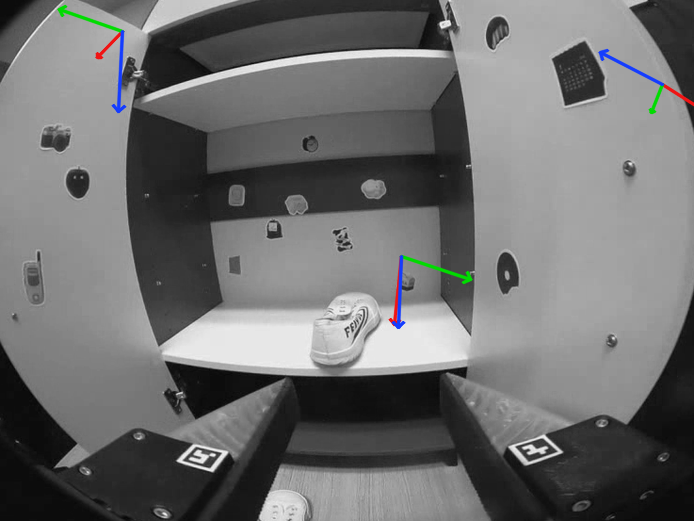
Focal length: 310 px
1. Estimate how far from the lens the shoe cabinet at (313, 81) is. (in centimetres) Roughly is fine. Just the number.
39
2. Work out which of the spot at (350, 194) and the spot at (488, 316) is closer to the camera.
spot at (488, 316)
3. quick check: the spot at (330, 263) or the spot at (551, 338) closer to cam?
spot at (551, 338)
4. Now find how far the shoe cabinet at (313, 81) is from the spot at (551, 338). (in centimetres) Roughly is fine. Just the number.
47
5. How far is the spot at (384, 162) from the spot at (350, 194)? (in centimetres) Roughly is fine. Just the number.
10
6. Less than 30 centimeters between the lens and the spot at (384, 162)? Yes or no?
no
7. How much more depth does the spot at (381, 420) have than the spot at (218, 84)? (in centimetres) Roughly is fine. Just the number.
19
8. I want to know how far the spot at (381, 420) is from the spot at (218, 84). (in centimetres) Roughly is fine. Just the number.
73
